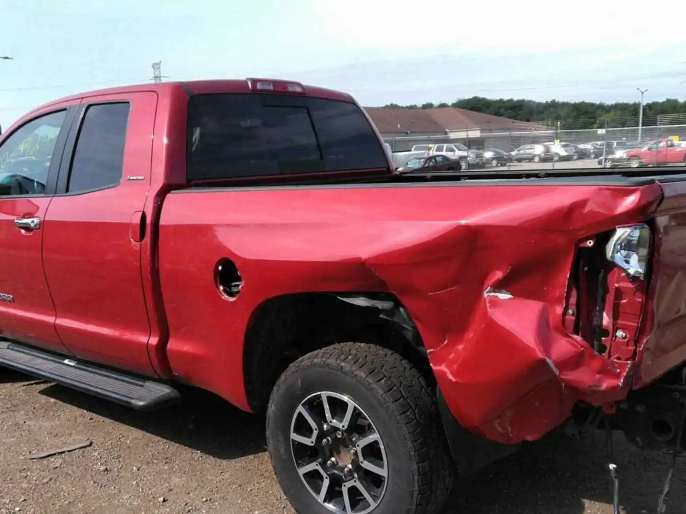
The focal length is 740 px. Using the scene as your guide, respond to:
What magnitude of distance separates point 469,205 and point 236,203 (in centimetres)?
120

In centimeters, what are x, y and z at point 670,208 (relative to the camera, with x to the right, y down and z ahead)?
(109, -16, 247)

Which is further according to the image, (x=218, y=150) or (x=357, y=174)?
(x=357, y=174)

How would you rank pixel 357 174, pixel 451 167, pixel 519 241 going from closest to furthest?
1. pixel 519 241
2. pixel 357 174
3. pixel 451 167

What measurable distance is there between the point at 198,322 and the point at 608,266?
2.02 m

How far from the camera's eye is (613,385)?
2.43 metres

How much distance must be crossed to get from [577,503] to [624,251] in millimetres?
1641

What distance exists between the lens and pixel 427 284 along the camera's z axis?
272 cm

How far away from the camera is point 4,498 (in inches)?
148

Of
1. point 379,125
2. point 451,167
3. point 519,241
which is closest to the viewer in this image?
point 519,241

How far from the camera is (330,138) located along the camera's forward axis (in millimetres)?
4771

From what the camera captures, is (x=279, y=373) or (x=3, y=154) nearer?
(x=279, y=373)

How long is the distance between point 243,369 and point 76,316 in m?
1.36

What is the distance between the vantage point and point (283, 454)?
3.34m

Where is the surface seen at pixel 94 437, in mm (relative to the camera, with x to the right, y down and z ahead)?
(-1535, 1118, 4540)

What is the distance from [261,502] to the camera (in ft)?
11.9

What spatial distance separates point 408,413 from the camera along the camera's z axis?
288 cm

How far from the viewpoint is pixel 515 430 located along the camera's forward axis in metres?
2.69

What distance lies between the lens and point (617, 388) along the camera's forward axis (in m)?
2.43

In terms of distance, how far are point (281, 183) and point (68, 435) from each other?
2.06 metres

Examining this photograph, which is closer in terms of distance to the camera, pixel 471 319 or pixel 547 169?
pixel 471 319

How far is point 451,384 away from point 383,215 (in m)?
0.70

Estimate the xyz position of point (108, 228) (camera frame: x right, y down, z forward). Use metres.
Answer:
(-1.24, -0.15, 3.94)
